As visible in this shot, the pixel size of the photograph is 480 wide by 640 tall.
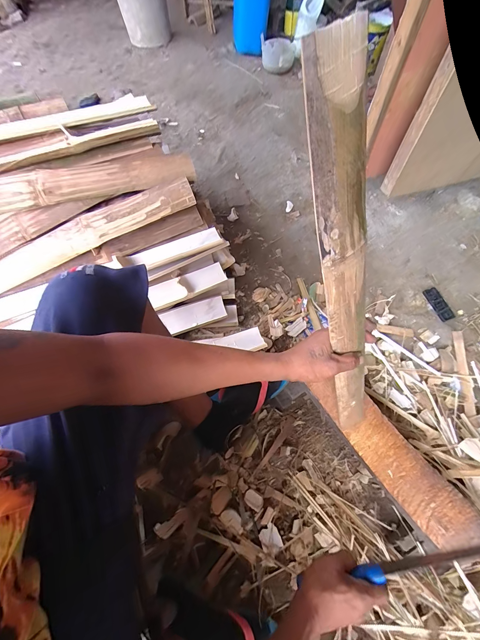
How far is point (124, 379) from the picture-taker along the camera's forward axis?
293 mm

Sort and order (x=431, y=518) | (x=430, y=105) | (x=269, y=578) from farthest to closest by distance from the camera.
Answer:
(x=430, y=105), (x=269, y=578), (x=431, y=518)

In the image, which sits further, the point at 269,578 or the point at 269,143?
the point at 269,143

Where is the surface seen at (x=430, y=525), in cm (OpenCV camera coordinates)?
(33.8, 36.5, 47.4)

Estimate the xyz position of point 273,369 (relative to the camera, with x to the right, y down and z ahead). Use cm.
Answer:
(4.6, 6.7, 36.8)

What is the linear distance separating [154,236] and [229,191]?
1.718 feet

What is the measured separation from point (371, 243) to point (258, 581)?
96.0cm

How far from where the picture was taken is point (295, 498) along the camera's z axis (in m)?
0.598

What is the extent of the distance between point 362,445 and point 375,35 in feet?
7.618

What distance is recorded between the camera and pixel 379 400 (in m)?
0.687

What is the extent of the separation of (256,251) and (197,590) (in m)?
0.857

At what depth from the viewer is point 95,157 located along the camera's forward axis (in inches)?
23.85

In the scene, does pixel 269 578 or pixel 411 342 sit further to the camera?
pixel 411 342

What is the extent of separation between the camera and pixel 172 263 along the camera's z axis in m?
0.636

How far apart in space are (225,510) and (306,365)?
1.375 ft

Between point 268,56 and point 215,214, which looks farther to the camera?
point 268,56

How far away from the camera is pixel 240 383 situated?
14.62 inches

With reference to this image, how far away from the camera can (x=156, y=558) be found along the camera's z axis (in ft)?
1.728

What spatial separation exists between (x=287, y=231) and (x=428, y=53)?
1.843 feet

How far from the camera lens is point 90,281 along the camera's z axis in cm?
34.8

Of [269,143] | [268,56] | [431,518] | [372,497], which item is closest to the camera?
[431,518]

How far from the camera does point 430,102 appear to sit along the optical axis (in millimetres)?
715

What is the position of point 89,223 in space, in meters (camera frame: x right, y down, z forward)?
(-0.309, -0.199, 0.571)
